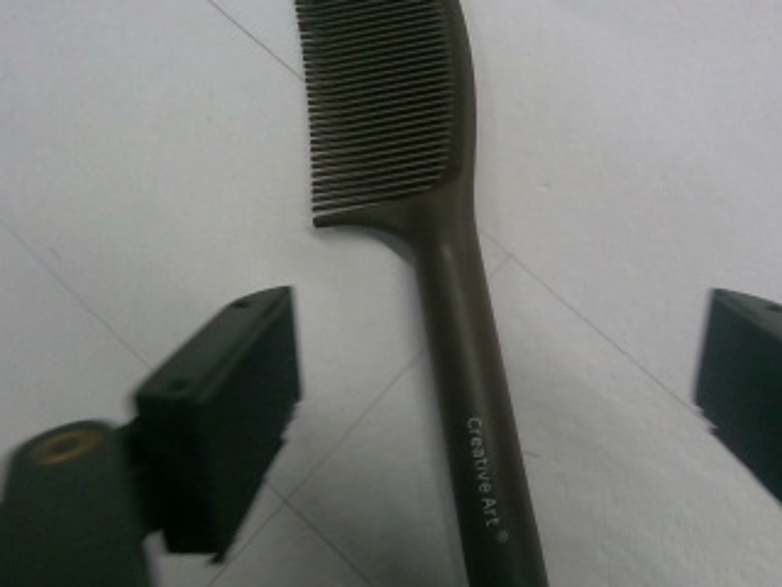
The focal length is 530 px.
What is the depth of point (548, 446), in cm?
14.7
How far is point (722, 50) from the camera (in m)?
0.173
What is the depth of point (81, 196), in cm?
15.5
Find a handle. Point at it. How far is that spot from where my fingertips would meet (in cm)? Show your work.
Where the fingertips would meet: pixel (490, 324), depth ≈ 11.2 cm
Handle: pixel (487, 470), depth ≈ 13.2 cm
Forward = object depth - fingertip depth = 13.2 - 11.2 = 2.0 cm
Right of the fingertips ≈ 0.1 cm
Down from the fingertips ≈ 3.8 cm
Straight-line distance = √(forward² + right² + down²) = √(2.0² + 0.1² + 3.8²) = 4.3 cm
